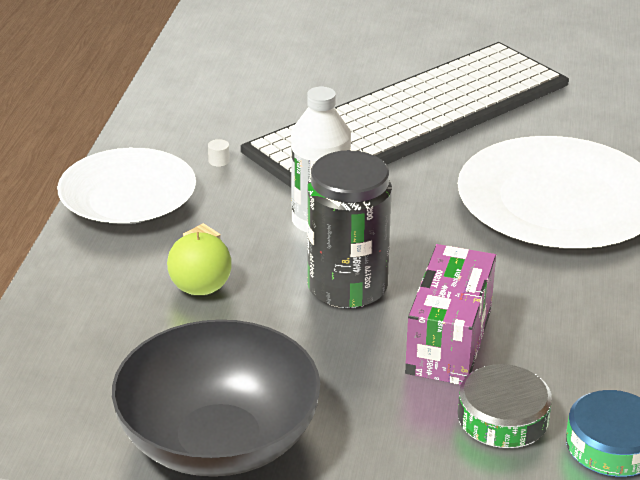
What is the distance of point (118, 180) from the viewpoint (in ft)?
5.38

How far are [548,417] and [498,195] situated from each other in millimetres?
390

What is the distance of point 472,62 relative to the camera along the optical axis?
1857 millimetres

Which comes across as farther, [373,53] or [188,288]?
[373,53]

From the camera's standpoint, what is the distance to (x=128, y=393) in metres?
1.29

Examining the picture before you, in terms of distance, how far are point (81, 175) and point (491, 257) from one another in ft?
1.67

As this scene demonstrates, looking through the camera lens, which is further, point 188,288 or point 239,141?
point 239,141

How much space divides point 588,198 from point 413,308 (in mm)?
373

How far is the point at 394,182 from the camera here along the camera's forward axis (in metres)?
1.65

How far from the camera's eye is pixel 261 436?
50.79 inches

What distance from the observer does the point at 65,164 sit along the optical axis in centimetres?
326.5

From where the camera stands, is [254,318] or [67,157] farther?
[67,157]

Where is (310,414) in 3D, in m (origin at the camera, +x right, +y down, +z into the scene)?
(-0.008, 0.153, 1.232)

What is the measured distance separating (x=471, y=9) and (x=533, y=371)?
0.79 m

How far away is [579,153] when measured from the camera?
5.518 ft

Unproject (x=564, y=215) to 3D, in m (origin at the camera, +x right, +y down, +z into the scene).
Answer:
(0.276, -0.028, 1.587)

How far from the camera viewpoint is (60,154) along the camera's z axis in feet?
10.83
